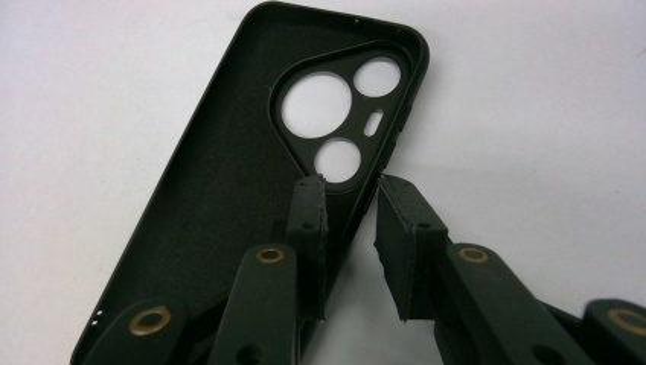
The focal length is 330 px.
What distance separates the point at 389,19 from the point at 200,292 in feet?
0.421

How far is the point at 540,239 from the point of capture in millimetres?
99

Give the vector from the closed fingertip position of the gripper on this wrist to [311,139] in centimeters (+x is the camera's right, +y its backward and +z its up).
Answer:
(-1.3, -1.6, 2.3)

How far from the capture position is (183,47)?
0.527 feet

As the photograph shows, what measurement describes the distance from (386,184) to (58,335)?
151mm

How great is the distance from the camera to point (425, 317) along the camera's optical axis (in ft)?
0.248

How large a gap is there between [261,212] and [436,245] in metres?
0.074

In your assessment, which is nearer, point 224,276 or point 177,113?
point 224,276

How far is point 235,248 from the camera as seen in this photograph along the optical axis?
125mm

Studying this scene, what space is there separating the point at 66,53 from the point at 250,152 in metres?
0.140

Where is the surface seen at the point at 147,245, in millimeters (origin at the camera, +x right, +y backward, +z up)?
(-71, -134, -26)

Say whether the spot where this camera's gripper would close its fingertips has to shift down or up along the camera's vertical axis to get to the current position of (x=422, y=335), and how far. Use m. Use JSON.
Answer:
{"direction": "down", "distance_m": 0.041}

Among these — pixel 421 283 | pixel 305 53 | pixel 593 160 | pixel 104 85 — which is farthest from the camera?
pixel 104 85

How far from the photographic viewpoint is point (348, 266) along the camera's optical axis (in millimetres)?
113

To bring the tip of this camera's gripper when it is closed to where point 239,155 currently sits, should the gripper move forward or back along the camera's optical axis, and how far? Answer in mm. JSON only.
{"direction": "forward", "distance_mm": 22}

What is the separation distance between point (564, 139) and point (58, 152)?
8.63 inches

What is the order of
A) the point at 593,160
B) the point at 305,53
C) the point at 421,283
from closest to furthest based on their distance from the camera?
the point at 421,283, the point at 593,160, the point at 305,53

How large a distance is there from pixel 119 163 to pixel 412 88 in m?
0.133

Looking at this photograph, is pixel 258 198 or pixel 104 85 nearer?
pixel 258 198

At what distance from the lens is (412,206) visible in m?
0.078

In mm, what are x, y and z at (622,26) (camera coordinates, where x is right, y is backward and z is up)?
(98, -108, 51)

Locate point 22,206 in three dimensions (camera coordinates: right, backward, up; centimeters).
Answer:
(-15.0, -16.4, -1.2)

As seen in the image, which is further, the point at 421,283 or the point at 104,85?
the point at 104,85

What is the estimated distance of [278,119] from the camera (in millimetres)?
135

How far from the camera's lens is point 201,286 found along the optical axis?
0.123 meters

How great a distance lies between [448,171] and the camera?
11.2 cm

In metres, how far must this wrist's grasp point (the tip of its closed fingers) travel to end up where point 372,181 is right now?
0.011
